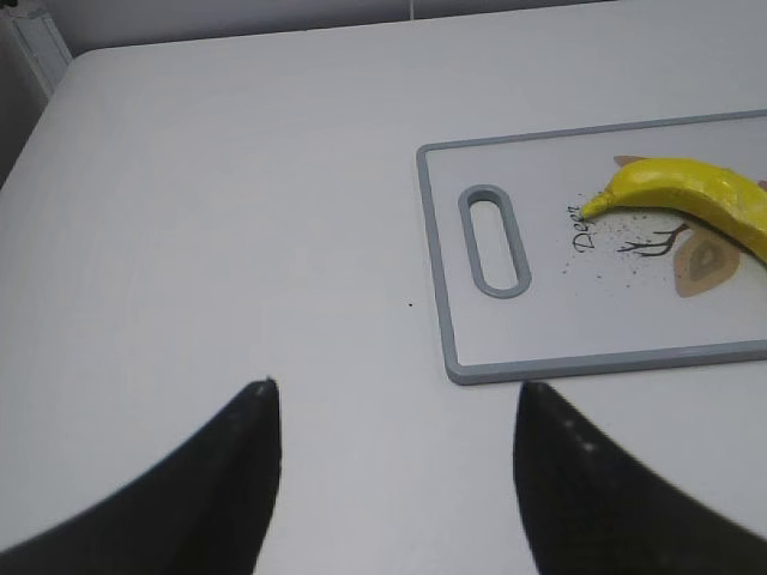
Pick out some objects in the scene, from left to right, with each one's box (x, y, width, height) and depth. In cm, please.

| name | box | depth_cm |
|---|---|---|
| white cutting board | [418, 111, 349, 272] | 39.4 |
| yellow banana | [581, 158, 186, 106] | 40.4 |

